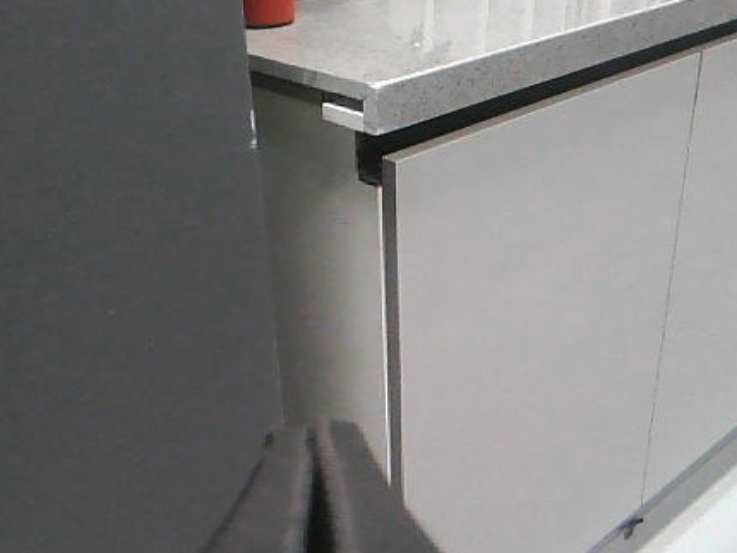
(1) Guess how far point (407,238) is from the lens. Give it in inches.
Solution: 30.9 inches
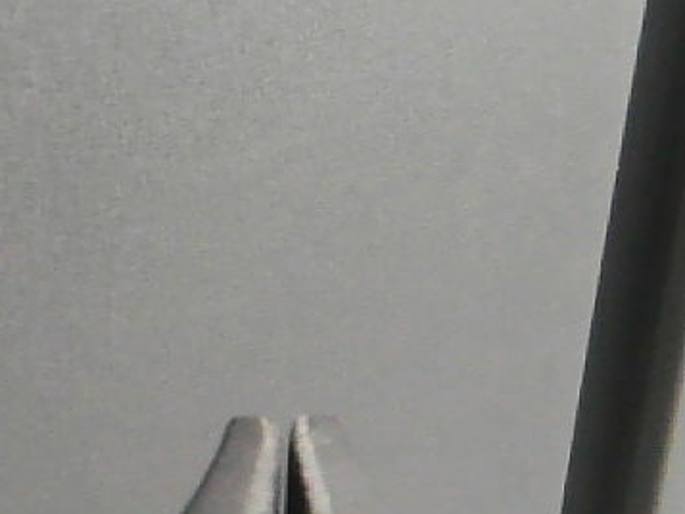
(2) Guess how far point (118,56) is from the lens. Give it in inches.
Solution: 6.6 inches
